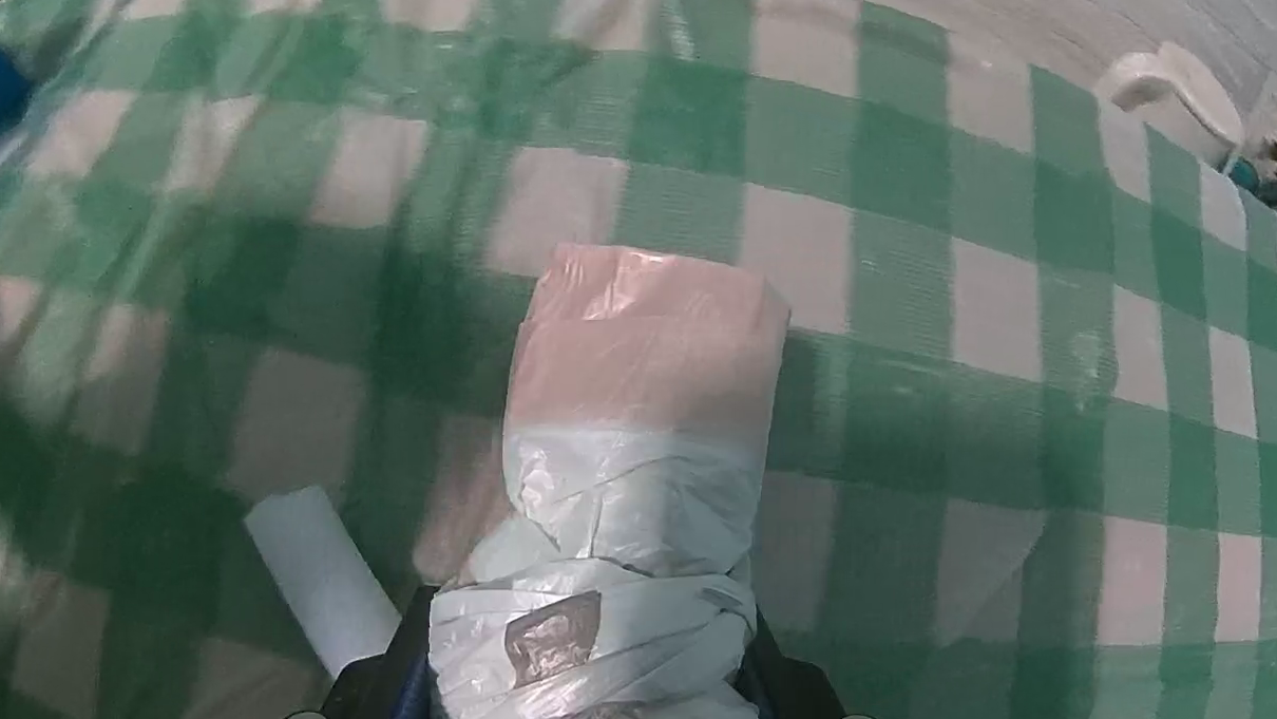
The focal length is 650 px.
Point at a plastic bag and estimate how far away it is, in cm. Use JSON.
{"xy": [601, 619], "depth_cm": 8.5}
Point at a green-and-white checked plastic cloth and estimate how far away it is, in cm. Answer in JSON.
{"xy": [1082, 499], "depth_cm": 13.5}
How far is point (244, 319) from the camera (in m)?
0.141
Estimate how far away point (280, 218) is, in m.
0.146
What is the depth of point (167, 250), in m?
0.141
